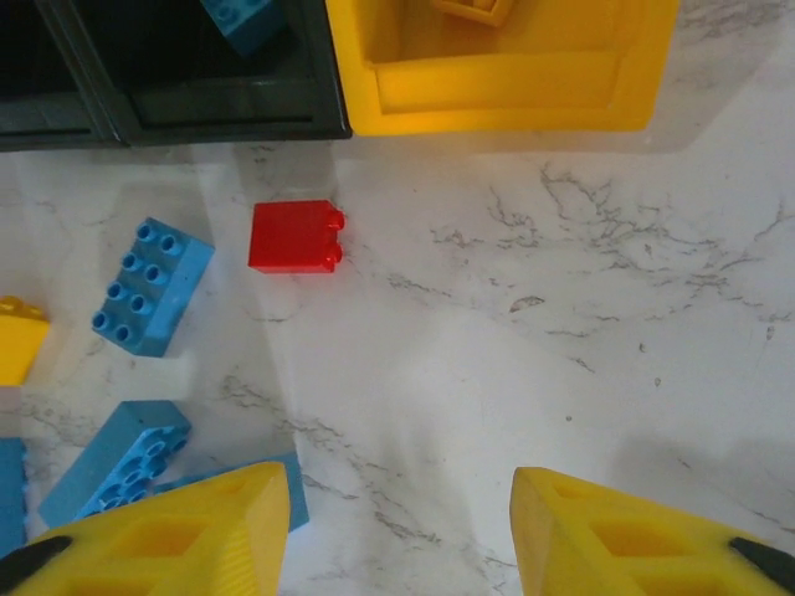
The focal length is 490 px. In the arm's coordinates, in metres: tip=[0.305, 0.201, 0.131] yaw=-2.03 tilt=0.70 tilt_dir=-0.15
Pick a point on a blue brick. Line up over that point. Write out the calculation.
Blue brick: pixel (164, 266)
Going straight down, the gripper lands at: (472, 449)
Gap right in the image ≈ -0.144 m
Gap up in the image ≈ 0.085 m
Image right, in the arm's axes = (cos(yaw), sin(yaw)) = (cos(-2.03), sin(-2.03)) = (-0.443, -0.896)
Image up, in the arm's axes = (-sin(yaw), cos(yaw)) = (0.896, -0.443)
Move = gap right * image right + gap up * image up = -0.144 * (-0.443, -0.896) + 0.085 * (0.896, -0.443) = (0.140, 0.091) m
Target = tip + move = (0.305, 0.201) + (0.140, 0.091) = (0.445, 0.292) m
Distance to move = sqrt(0.140^2 + 0.091^2) = 0.167 m
Lined up to begin with (within 0.02 m)? 0.167 >= 0.02, so no
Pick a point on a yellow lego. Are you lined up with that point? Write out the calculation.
Yellow lego: pixel (22, 323)
Going straight down, the gripper lands at: (472, 449)
Gap right in the image ≈ -0.233 m
Gap up in the image ≈ 0.062 m
Image right, in the arm's axes = (cos(yaw), sin(yaw)) = (cos(-2.03), sin(-2.03)) = (-0.443, -0.896)
Image up, in the arm's axes = (-sin(yaw), cos(yaw)) = (0.896, -0.443)
Move = gap right * image right + gap up * image up = -0.233 * (-0.443, -0.896) + 0.062 * (0.896, -0.443) = (0.159, 0.181) m
Target = tip + move = (0.305, 0.201) + (0.159, 0.181) = (0.464, 0.382) m
Distance to move = sqrt(0.159^2 + 0.181^2) = 0.241 m
Lined up (within 0.02 m)? 0.241 >= 0.02, so no
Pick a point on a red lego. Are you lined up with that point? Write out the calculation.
Red lego: pixel (293, 235)
Going straight down, the gripper lands at: (472, 449)
Gap right in the image ≈ -0.076 m
Gap up in the image ≈ 0.096 m
Image right, in the arm's axes = (cos(yaw), sin(yaw)) = (cos(-2.03), sin(-2.03)) = (-0.443, -0.896)
Image up, in the arm's axes = (-sin(yaw), cos(yaw)) = (0.896, -0.443)
Move = gap right * image right + gap up * image up = -0.076 * (-0.443, -0.896) + 0.096 * (0.896, -0.443) = (0.120, 0.026) m
Target = tip + move = (0.305, 0.201) + (0.120, 0.026) = (0.425, 0.227) m
Distance to move = sqrt(0.120^2 + 0.026^2) = 0.123 m
Lined up (within 0.02 m)? 0.123 >= 0.02, so no
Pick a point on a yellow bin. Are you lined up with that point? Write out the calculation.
Yellow bin: pixel (567, 65)
Going straight down, the gripper lands at: (472, 449)
Gap right in the image ≈ 0.046 m
Gap up in the image ≈ 0.142 m
Image right, in the arm's axes = (cos(yaw), sin(yaw)) = (cos(-2.03), sin(-2.03)) = (-0.443, -0.896)
Image up, in the arm's axes = (-sin(yaw), cos(yaw)) = (0.896, -0.443)
Move = gap right * image right + gap up * image up = 0.046 * (-0.443, -0.896) + 0.142 * (0.896, -0.443) = (0.107, -0.104) m
Target = tip + move = (0.305, 0.201) + (0.107, -0.104) = (0.412, 0.097) m
Distance to move = sqrt(0.107^2 + (-0.104)^2) = 0.149 m
Lined up (within 0.02 m)? 0.149 >= 0.02, so no
